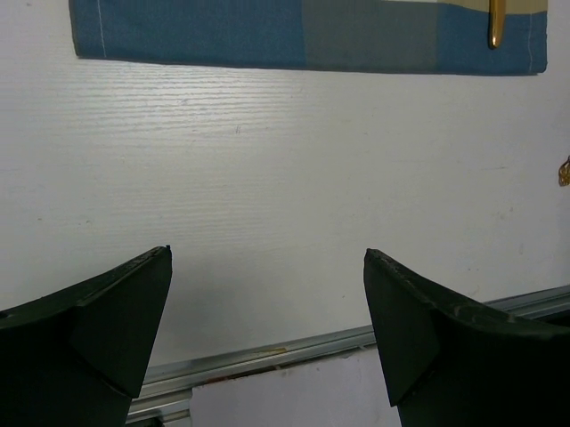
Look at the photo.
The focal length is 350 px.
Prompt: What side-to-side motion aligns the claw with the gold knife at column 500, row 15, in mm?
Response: right: 234

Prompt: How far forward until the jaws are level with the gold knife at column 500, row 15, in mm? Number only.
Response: 310

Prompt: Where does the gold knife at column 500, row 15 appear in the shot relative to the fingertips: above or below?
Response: above

